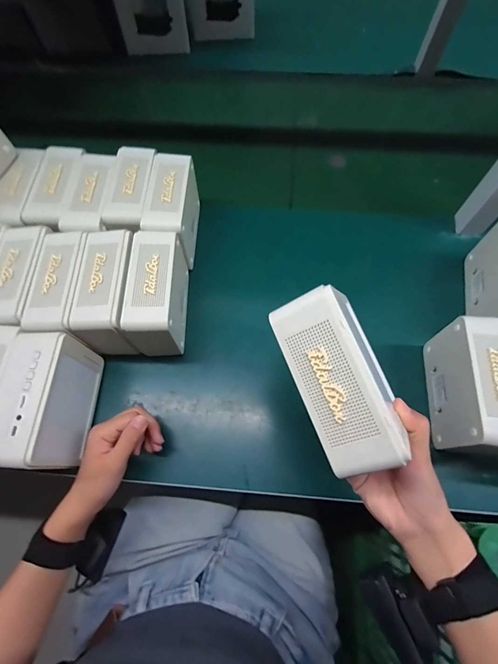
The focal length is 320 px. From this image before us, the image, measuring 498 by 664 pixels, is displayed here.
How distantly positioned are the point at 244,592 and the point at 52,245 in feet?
1.585

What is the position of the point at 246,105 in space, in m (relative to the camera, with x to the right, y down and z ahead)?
(-0.005, -0.525, 0.731)

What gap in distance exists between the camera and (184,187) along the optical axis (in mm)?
434

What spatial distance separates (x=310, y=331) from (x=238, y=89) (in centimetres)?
74.6

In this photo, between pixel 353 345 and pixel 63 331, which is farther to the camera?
pixel 63 331

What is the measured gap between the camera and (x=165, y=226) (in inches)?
16.14

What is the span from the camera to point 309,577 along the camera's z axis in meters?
0.429

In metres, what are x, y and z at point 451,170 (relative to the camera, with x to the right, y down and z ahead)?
(0.390, -0.311, 0.607)

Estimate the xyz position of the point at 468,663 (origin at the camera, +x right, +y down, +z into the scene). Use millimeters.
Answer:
(170, 255, 243)

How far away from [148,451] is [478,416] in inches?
14.05

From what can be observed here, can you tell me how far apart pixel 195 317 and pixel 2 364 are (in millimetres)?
235

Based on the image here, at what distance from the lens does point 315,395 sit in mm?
238

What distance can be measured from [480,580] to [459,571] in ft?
0.043

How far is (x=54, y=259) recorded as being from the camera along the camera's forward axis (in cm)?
38.4

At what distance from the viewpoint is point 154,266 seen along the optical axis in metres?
0.380

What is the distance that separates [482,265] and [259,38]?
757 millimetres

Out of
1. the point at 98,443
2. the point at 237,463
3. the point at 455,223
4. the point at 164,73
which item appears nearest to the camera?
the point at 98,443

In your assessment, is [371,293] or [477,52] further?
[477,52]

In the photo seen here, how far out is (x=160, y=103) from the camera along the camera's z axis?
2.368ft

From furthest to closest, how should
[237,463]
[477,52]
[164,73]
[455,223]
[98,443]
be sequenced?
1. [477,52]
2. [164,73]
3. [455,223]
4. [237,463]
5. [98,443]

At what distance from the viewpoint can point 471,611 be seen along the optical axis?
0.235 m

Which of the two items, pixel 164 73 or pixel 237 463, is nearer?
pixel 237 463

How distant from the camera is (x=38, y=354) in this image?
0.338 meters
